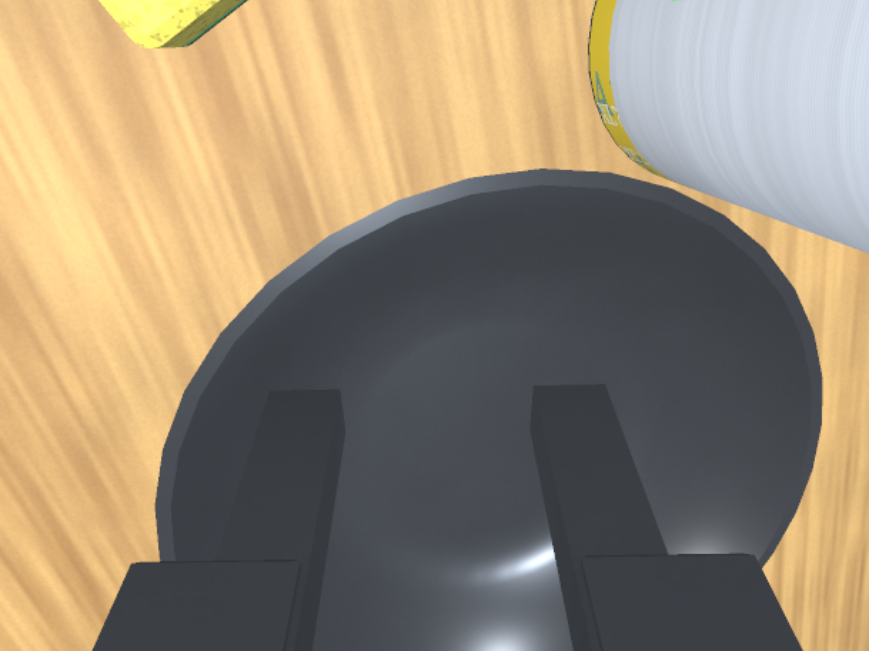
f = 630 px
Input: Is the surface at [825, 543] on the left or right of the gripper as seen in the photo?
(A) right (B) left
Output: A
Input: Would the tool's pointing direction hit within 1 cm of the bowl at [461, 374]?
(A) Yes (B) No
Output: B
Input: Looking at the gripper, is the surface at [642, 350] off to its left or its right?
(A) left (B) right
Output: B
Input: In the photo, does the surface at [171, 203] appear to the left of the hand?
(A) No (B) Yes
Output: B
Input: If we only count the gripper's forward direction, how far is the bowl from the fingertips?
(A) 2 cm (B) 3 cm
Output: B
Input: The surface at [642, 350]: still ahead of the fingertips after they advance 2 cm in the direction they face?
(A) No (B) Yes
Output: B
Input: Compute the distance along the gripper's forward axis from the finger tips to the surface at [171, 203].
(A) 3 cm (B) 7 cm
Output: A
